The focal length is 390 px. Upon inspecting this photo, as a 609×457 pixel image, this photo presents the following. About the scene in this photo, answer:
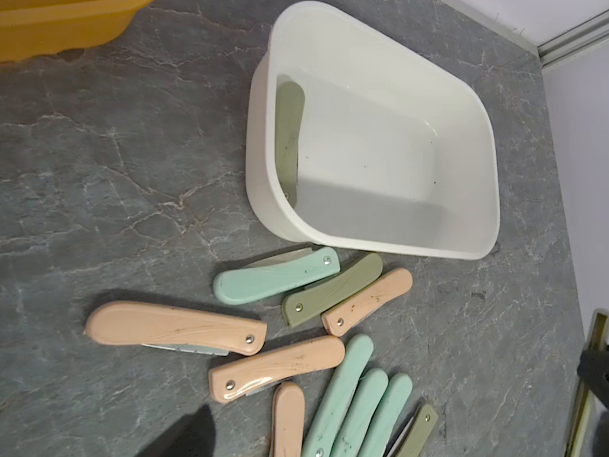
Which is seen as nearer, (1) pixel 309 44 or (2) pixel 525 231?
(1) pixel 309 44

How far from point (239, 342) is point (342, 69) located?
22.4cm

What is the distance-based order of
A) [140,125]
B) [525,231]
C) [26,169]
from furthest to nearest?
[525,231] > [140,125] > [26,169]

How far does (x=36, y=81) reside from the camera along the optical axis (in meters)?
0.25

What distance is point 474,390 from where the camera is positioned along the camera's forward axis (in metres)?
0.39

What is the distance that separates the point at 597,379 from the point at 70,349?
27.3cm

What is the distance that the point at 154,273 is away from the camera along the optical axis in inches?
10.46

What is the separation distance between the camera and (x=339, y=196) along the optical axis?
1.125ft

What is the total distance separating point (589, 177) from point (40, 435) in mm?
714

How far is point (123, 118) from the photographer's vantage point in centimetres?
27.0

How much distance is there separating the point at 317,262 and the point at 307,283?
0.67 inches

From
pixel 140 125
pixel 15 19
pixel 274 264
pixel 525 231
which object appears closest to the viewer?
pixel 15 19

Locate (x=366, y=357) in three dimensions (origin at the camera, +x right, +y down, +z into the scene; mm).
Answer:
(53, 99, 320)

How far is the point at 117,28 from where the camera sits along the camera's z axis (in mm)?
248

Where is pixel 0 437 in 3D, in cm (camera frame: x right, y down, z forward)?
(-13.9, 9.3, 22.5)

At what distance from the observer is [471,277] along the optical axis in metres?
0.42

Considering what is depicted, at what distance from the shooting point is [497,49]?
525 mm

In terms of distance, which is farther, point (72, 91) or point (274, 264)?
point (274, 264)

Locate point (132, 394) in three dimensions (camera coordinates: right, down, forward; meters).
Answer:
(-0.093, 0.088, 0.252)

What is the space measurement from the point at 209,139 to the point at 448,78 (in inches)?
8.60

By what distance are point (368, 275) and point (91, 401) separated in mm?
196

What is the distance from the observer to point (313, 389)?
0.30 meters

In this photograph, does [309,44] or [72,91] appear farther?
[309,44]
